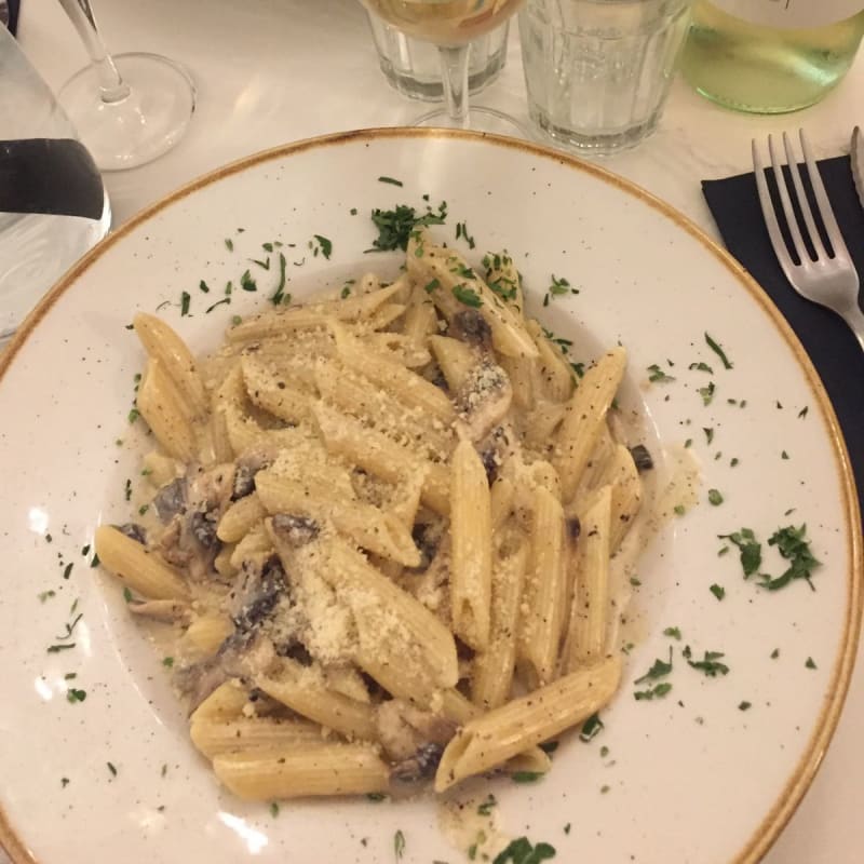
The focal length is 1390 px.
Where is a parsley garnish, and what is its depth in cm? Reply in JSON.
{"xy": [402, 225], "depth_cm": 53.3}
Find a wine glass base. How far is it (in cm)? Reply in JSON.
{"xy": [133, 111], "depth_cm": 62.2}
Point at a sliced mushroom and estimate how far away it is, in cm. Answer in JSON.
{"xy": [483, 400], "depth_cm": 49.2}
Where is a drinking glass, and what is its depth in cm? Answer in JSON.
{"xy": [424, 63], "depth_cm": 60.6}
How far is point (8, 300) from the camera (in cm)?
57.0
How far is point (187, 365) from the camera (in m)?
0.512
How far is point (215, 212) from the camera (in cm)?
53.5
